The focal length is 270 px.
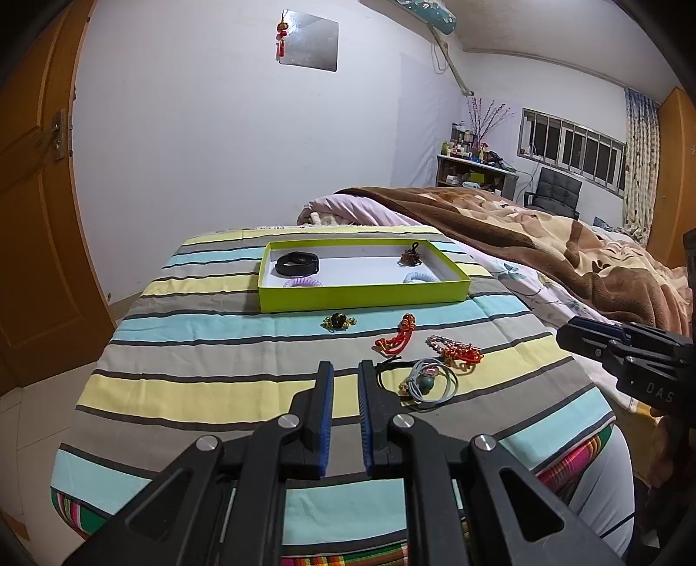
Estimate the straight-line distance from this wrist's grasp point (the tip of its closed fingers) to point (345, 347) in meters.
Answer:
0.142

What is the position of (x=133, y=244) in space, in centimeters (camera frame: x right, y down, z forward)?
(-100.6, -26.2, 97.2)

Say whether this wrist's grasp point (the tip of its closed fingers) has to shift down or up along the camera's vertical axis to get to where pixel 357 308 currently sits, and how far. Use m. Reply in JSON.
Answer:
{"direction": "up", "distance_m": 0.024}

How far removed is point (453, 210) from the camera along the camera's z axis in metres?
0.861

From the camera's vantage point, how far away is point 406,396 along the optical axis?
218mm

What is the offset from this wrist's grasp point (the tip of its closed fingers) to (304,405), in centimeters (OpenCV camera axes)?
(-1.4, 0.2, -4.2)

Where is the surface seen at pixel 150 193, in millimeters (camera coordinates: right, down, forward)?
(-896, -490, 932)

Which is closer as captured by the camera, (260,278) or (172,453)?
(172,453)

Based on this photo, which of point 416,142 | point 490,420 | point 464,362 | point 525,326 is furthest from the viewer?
point 416,142

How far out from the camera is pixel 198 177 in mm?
1060

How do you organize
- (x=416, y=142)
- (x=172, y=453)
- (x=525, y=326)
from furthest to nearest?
(x=416, y=142)
(x=525, y=326)
(x=172, y=453)

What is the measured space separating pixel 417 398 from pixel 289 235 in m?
0.412

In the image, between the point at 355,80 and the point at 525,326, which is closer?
the point at 525,326

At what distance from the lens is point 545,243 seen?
71.5 centimetres

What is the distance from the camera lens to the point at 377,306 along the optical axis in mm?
334

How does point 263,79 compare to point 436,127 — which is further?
point 436,127

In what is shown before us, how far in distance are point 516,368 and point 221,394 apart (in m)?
0.303

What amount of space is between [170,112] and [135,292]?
89.9cm

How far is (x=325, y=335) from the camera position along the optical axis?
11.23 inches

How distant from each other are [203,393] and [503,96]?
3.128 metres

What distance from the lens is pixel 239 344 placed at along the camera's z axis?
0.860 feet

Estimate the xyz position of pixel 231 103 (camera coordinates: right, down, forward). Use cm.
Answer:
(-55.0, -95.3, 96.4)

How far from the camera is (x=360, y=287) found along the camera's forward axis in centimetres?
31.0

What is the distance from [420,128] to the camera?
6.163ft

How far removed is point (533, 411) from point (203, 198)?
141.9 centimetres

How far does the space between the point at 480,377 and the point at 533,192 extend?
2.638 m

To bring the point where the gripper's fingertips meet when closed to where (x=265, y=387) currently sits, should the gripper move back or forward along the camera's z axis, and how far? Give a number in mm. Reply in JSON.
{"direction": "forward", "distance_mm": 91}
